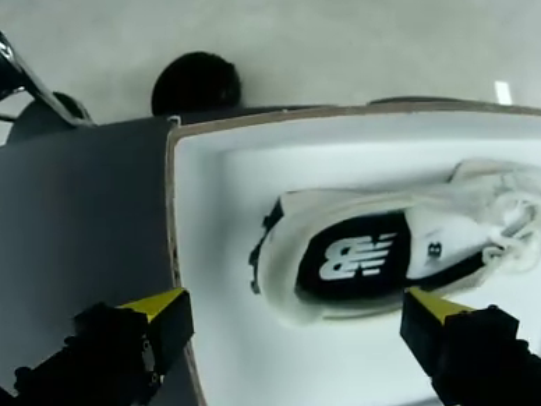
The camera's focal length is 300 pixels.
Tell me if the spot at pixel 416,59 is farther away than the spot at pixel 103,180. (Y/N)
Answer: Y
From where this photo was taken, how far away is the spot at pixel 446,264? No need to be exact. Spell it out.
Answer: Seventeen centimetres
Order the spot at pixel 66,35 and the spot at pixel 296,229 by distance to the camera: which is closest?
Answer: The spot at pixel 296,229
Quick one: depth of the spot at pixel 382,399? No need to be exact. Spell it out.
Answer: Twenty-five centimetres
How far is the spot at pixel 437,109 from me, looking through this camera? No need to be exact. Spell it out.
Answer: Fourteen centimetres
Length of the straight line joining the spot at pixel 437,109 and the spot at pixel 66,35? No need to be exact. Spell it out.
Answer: One hundred seventy-seven centimetres
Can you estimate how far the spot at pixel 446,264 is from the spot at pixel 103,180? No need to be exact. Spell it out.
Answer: Thirty-one centimetres
